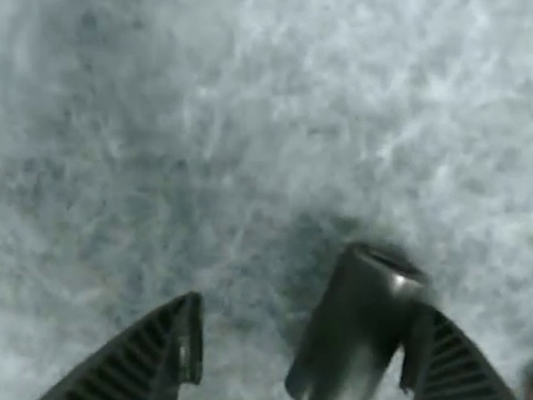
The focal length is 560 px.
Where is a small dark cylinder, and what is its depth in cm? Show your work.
Location: (354, 331)
Edge pixels: (313, 314), (392, 354)
Size in pixels = √((392 − 313)² + (354 − 314)²) = 89 px
Actual size ≈ 1.7 cm
Depth = focal length × actual size ÷ size in pixels = 560 × 1.7 ÷ 89 = 10.7 cm
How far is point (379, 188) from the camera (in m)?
0.117
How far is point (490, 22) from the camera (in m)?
0.108
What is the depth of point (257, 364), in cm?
12.8
